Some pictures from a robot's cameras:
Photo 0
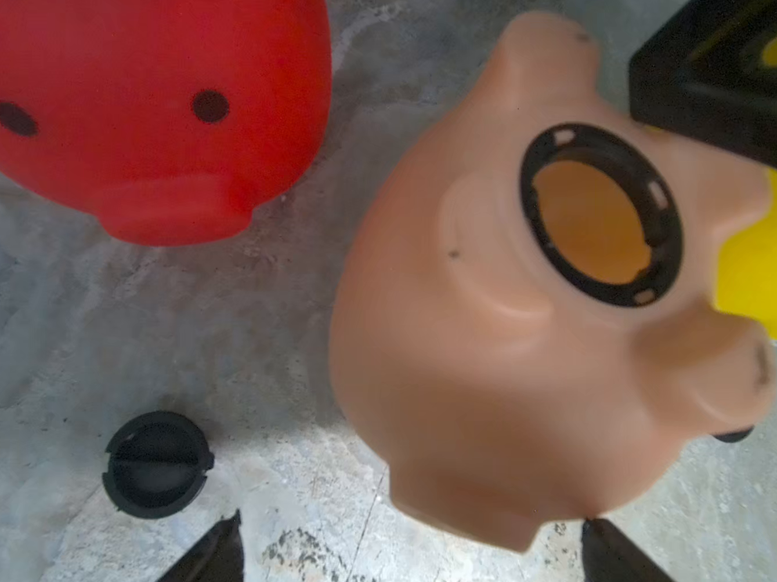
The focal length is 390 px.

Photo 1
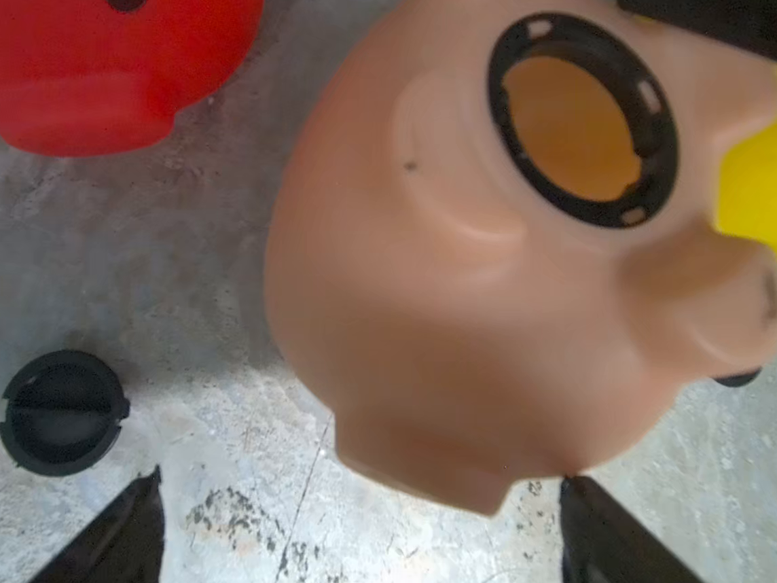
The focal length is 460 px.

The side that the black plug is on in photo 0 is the left.
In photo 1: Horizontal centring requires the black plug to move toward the right.
